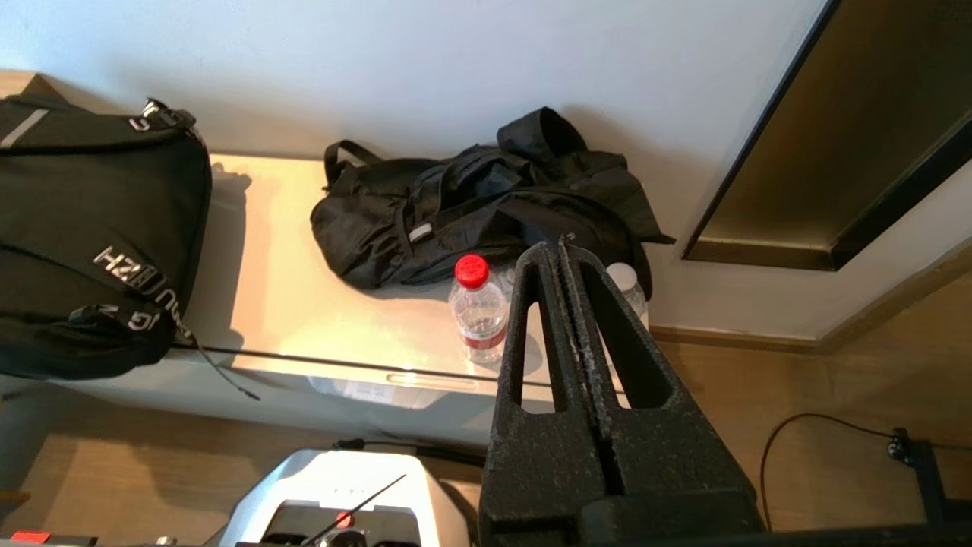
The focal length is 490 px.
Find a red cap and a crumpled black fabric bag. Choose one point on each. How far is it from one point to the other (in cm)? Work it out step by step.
Red cap: pixel (472, 270), depth: about 47.8 cm
Crumpled black fabric bag: pixel (471, 200), depth: about 67.9 cm
Difference in the image plane: about 10.0 cm
Depth difference = 67.9 - 47.8 = 20.1 cm
Straight-line distance = sqrt(difference in the image plane^2 + depth difference^2) = sqrt(10.0^2 + 20.1^2) = 22.5 cm
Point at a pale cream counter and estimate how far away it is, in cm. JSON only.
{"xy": [273, 304], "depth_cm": 72.8}
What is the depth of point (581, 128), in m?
0.728
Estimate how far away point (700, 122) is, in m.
0.694
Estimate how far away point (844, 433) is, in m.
1.318
